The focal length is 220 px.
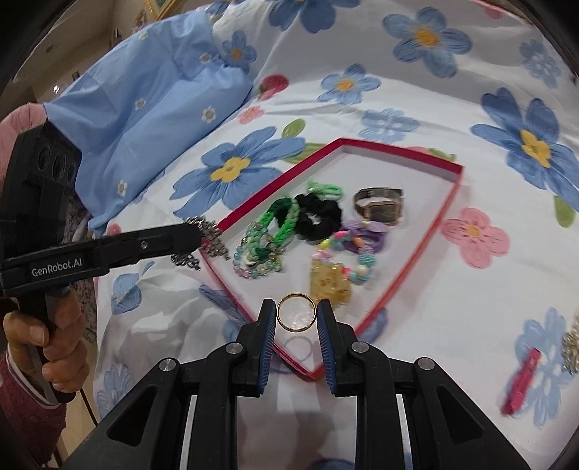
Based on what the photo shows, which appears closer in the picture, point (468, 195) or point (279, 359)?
point (279, 359)

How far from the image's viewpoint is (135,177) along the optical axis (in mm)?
460

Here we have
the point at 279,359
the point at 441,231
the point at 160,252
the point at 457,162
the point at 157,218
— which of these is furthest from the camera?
the point at 157,218

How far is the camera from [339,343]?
0.277 feet

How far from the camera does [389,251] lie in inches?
7.86

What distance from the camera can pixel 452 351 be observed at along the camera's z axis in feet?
0.41

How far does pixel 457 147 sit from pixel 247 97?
2.018 ft

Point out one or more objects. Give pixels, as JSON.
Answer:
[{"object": "gold ring", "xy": [296, 316]}]

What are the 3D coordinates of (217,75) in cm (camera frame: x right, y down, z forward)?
(-24.5, -55.3, 52.5)

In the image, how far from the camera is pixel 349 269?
0.646 ft

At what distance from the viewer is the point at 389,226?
0.718 feet

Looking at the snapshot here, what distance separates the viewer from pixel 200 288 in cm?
20.9

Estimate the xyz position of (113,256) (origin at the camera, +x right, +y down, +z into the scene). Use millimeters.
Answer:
(-94, 4, 88)

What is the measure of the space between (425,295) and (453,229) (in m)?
0.09

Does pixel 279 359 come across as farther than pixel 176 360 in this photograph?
Yes

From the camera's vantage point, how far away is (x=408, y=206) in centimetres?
22.9

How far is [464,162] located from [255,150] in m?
0.38

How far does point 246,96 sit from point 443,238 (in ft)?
2.23
